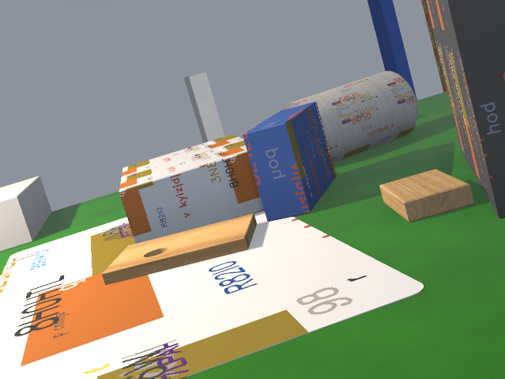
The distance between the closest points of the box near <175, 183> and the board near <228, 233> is 1.2 cm.
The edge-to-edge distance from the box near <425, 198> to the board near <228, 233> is 9.0 cm.
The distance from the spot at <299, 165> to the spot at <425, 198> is 11.7 cm.
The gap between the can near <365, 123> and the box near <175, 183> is 3.7 cm.
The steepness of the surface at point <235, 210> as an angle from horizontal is 90°.
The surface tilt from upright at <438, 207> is 0°.
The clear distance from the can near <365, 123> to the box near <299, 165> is 3.3 cm.
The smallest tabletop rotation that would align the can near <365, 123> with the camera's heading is 65°.
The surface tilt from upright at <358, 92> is 47°.
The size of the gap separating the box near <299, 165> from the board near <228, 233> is 0.8 cm.
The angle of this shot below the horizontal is 10°.
